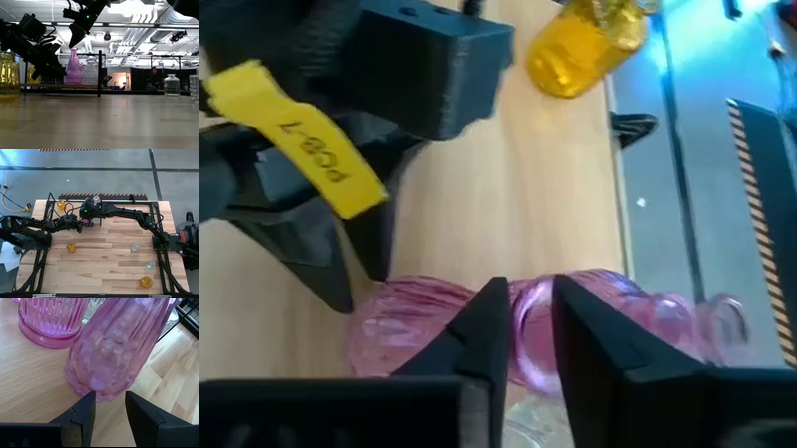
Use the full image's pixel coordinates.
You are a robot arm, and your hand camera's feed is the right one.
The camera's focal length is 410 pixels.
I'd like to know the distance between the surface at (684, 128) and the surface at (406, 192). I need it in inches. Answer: 76.8in.
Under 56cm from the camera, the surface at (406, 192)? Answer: Yes.
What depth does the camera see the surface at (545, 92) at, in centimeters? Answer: 33.5cm.
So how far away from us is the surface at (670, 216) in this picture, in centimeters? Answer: 172.5cm.
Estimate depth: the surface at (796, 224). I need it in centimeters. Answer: 217.8cm.
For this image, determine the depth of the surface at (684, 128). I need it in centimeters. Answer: 191.4cm.
